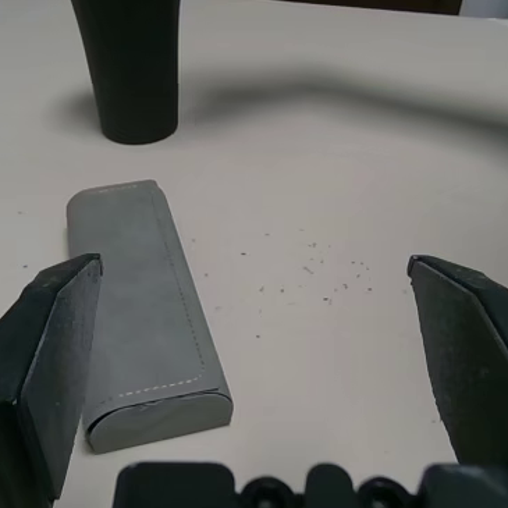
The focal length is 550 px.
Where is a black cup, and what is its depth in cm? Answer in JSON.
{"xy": [125, 3], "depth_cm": 33.8}
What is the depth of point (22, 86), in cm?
50.4
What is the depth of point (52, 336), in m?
0.092
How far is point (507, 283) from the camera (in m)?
0.287
